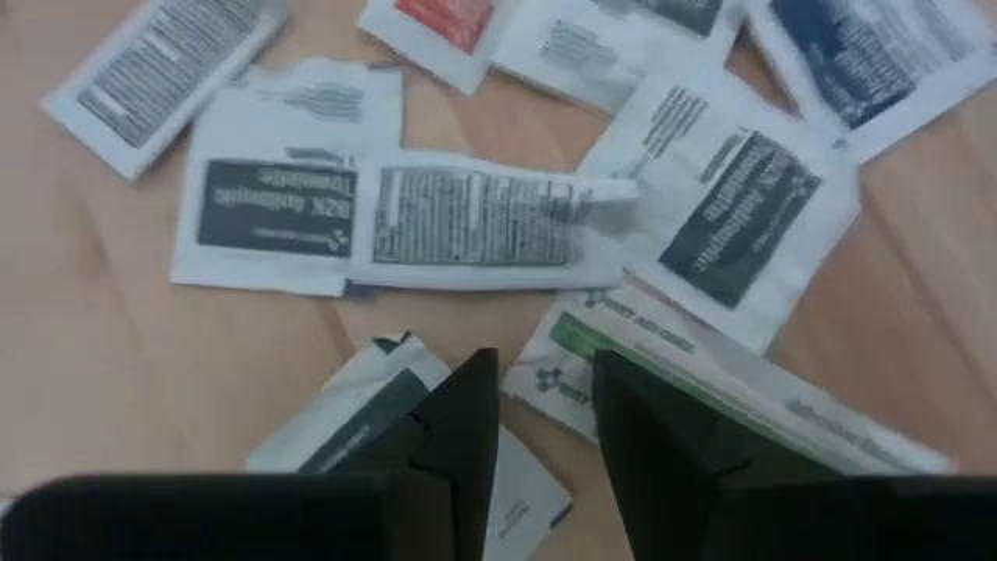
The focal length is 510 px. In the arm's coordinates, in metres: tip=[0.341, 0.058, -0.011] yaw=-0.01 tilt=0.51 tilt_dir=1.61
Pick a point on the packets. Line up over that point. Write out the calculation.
Packets: at (466, 218)
Spot straight below the gripper: (550, 371)
Gap right in the picture ≈ -0.018 m
Gap up in the picture ≈ 0.033 m
Picture right, in the arm's axes = (cos(yaw), sin(yaw)) = (cos(-0.01), sin(-0.01)) = (1.000, -0.010)
Picture up, in the arm's axes = (-sin(yaw), cos(yaw)) = (0.010, 1.000)
Move = gap right × picture right + gap up × picture up = -0.018 × (1.000, -0.010) + 0.033 × (0.010, 1.000) = (-0.018, 0.033) m
Target = tip + move = (0.341, 0.058) + (-0.018, 0.033) = (0.323, 0.091) m
Length of the move = √((-0.018)² + 0.033²) = 0.038 m
Lined up to begin with (within 0.02 m)? 0.038 ≥ 0.02, so no
